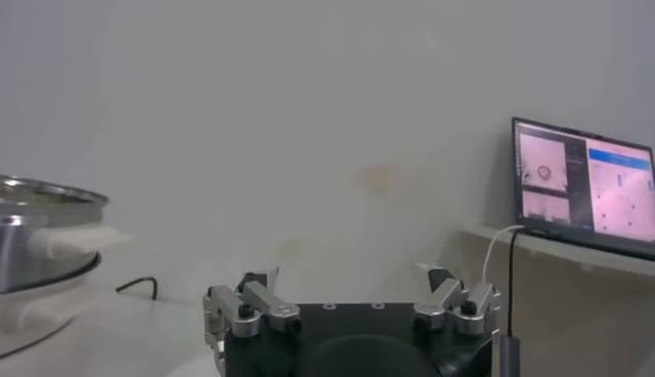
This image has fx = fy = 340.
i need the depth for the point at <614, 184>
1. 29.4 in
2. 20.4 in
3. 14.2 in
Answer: 1
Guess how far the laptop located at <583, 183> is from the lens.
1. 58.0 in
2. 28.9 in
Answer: 2
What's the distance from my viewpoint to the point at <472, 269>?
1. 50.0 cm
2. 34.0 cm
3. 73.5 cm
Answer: 3
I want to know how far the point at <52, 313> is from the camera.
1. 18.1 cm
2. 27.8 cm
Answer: 2
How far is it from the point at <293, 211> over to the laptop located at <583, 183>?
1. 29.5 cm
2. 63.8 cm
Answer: 2
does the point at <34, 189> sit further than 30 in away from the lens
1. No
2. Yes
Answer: 1
